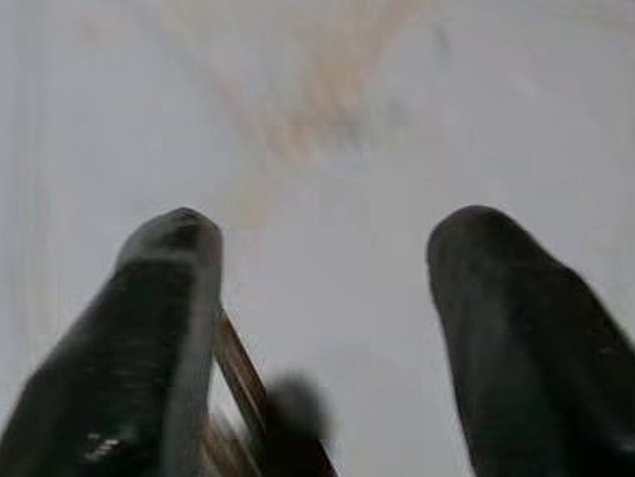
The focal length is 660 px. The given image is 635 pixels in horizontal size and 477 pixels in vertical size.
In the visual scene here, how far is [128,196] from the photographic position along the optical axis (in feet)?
0.510

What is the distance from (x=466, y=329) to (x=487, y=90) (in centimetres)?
17.3

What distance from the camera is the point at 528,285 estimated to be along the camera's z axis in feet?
0.258

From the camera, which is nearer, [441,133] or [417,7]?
[441,133]

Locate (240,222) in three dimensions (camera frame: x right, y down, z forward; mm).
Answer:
(-19, -4, 166)

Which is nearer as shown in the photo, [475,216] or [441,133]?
[475,216]

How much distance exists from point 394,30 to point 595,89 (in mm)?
98

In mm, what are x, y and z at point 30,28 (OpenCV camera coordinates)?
(-78, -57, 170)

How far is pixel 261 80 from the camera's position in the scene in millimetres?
197

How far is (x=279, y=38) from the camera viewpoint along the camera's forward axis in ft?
0.692

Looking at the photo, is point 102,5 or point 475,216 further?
point 102,5

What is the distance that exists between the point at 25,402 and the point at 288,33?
0.175 m

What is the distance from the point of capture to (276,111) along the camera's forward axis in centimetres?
19.3

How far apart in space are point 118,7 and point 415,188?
0.342 feet

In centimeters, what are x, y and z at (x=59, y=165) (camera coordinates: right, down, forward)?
(-6.1, -1.7, 15.2)

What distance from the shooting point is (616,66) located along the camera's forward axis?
0.302 m

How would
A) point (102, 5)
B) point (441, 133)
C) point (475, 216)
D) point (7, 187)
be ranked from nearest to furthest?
point (475, 216), point (7, 187), point (102, 5), point (441, 133)

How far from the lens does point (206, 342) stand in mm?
75

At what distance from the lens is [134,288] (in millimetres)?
72

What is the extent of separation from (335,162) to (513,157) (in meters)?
0.073

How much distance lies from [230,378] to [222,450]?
0.015 metres

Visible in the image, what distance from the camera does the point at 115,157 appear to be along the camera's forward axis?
0.524 feet

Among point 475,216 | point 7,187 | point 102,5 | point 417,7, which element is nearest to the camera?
point 475,216
